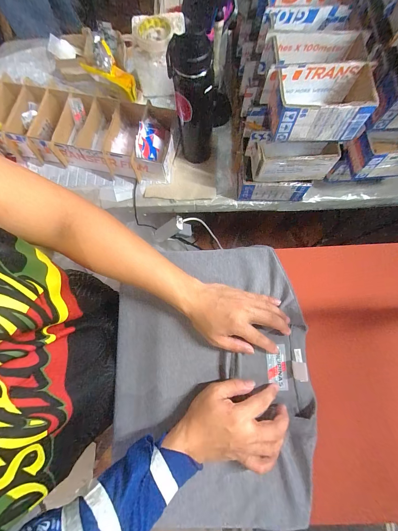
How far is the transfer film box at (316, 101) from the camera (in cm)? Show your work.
Edges: (268, 101), (379, 101)
Actual span ≈ 19.5 cm
Span in the image = 379 - 268 = 111 px
Focal length ≈ 240 px
Distance from the camera = focal length * actual span / span in the image = 240 * 19.5 / 111 = 42.2 cm
